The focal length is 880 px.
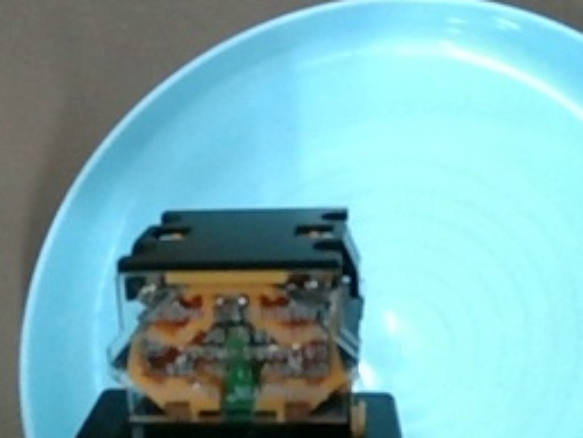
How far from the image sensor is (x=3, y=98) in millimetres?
216

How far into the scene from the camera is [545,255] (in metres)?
0.229

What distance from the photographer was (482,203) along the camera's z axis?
22.5 centimetres

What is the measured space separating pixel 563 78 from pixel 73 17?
0.121 metres

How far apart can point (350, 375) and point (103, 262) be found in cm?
10.1

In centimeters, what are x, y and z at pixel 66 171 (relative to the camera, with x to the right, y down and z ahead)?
(-5.6, -1.2, 22.1)

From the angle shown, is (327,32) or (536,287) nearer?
(327,32)

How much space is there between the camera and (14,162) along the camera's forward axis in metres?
0.220

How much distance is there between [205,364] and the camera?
13.3cm

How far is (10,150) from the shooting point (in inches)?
8.63

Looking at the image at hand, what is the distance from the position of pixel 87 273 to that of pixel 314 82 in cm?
7.2

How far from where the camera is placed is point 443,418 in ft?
0.777

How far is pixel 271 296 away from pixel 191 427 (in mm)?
23

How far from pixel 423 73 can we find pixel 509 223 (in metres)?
0.045

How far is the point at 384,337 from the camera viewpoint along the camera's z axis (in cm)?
23.1

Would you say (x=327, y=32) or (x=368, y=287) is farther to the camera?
(x=368, y=287)

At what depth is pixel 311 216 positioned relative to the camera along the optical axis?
0.152 m

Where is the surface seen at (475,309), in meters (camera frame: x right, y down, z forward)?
(0.048, 0.023, 0.231)

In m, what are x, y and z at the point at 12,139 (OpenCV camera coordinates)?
(-0.069, -0.020, 0.218)
